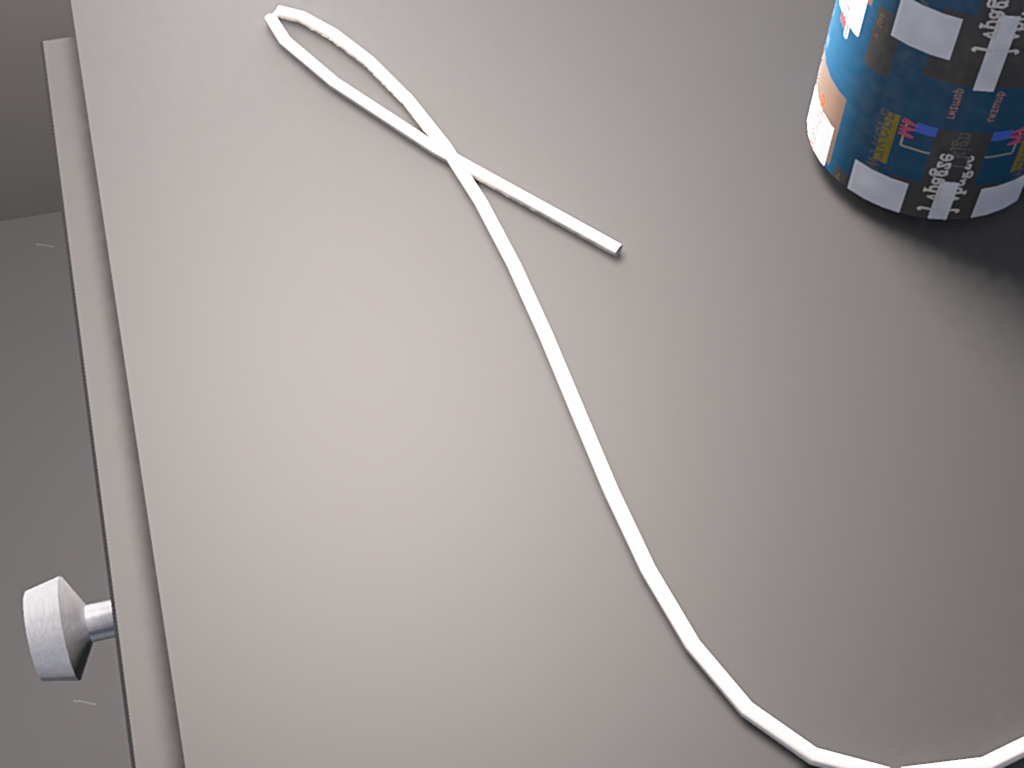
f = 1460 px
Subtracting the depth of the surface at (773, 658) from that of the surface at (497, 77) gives 10.7 centimeters.
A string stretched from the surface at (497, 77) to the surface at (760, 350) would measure 11.5 centimeters.
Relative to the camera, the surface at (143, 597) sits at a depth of 31.8 centimeters.
